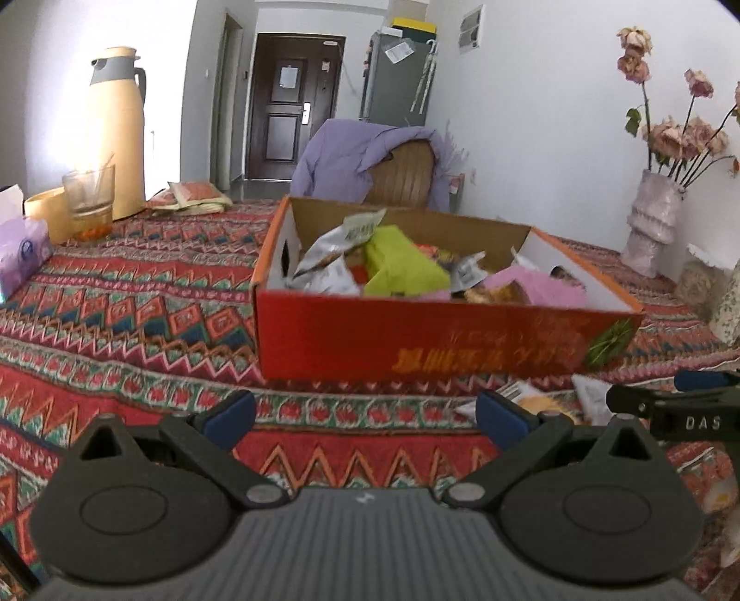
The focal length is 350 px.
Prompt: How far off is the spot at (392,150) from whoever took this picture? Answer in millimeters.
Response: 1121 mm

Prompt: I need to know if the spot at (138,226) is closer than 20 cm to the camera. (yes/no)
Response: No

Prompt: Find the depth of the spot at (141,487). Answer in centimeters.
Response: 5.1 cm

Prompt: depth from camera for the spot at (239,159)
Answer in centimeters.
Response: 398.6 cm

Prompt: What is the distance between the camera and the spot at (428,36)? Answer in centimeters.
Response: 233.7 cm

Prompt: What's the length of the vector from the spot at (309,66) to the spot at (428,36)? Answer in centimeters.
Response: 204.5 cm

